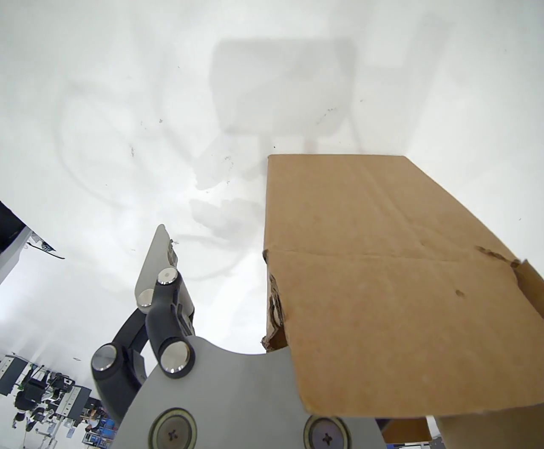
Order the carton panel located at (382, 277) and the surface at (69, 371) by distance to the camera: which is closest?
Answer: carton panel located at (382, 277)
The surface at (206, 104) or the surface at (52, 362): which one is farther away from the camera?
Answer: surface at (52, 362)
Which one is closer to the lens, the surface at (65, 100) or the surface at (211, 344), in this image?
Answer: surface at (211, 344)
